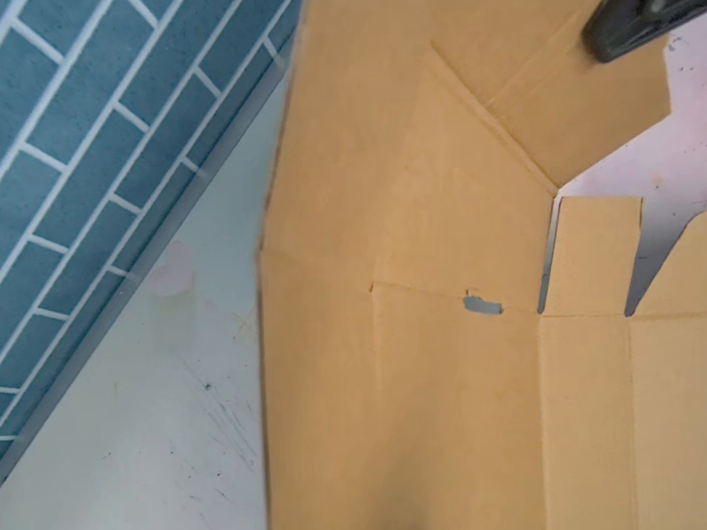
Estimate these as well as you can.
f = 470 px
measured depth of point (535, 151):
7.8 inches
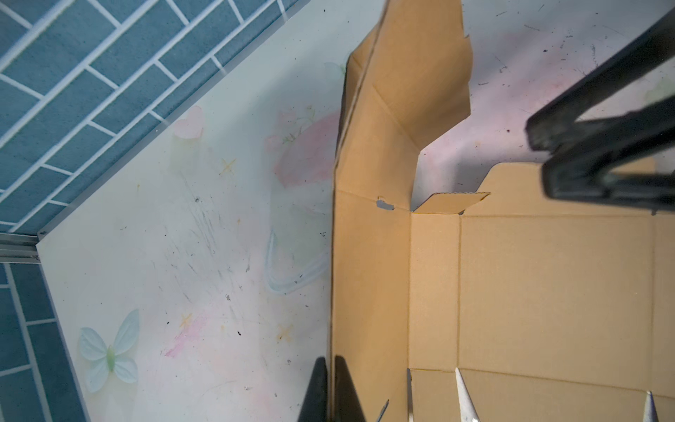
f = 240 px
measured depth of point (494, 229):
8.4 inches
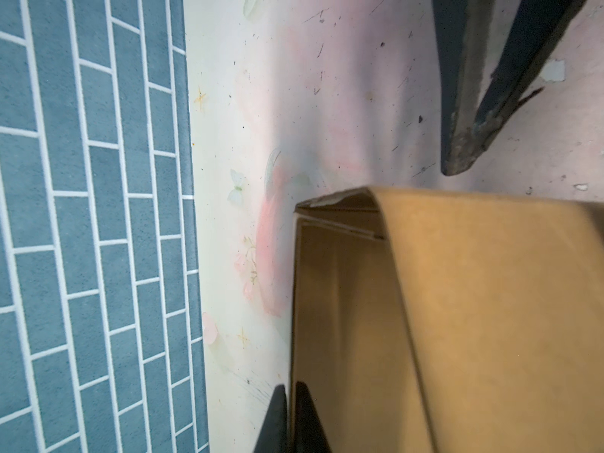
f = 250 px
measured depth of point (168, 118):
16.1 inches
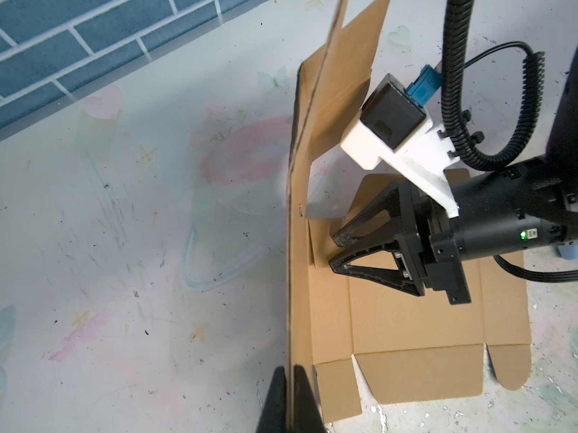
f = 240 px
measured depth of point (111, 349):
10.3 inches
